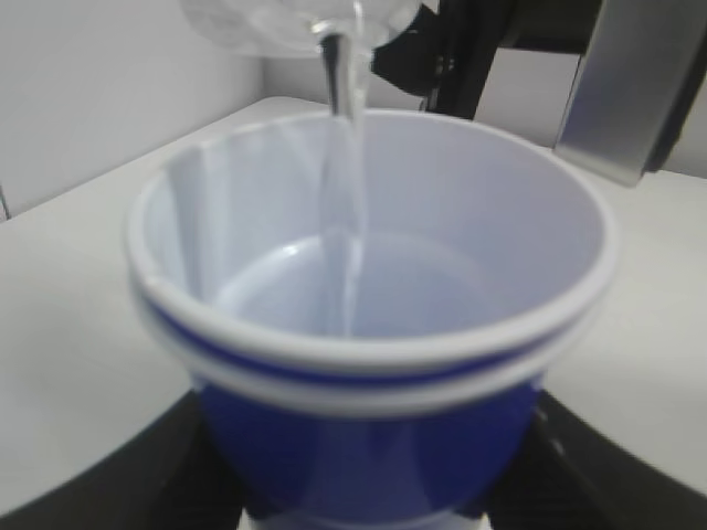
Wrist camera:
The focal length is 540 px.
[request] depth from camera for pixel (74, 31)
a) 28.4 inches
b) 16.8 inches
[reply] b)
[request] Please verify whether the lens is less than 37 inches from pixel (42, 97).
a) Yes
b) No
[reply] a)
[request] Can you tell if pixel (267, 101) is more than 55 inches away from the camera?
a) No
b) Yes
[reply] a)
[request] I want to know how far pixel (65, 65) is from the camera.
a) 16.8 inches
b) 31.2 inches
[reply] a)
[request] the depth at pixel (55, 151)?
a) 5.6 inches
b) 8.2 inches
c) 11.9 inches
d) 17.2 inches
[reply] d)
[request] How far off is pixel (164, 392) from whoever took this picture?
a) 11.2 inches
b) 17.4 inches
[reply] a)
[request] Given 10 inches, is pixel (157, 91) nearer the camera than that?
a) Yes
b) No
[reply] b)
